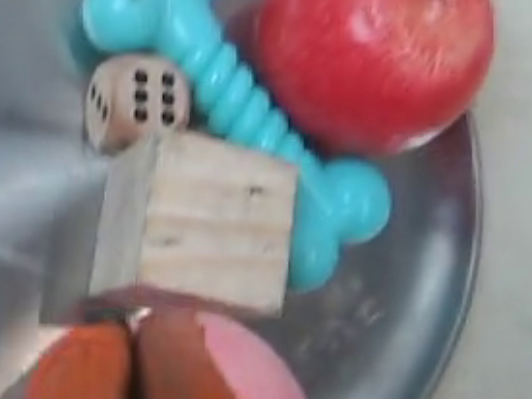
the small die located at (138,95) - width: 37 millimetres
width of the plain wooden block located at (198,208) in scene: 64 millimetres
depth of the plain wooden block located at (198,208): 297 millimetres
